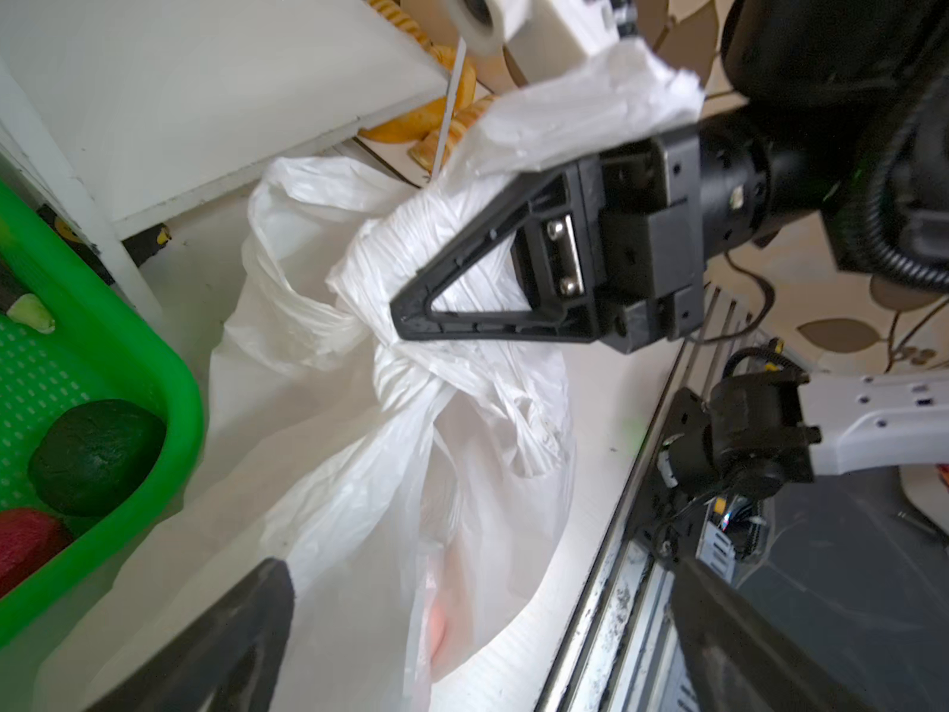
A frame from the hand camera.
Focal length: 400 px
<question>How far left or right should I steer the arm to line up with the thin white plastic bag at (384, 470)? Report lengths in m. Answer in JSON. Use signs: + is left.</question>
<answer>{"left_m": 0.034}</answer>
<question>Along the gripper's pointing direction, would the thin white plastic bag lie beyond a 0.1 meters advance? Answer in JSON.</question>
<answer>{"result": false}</answer>
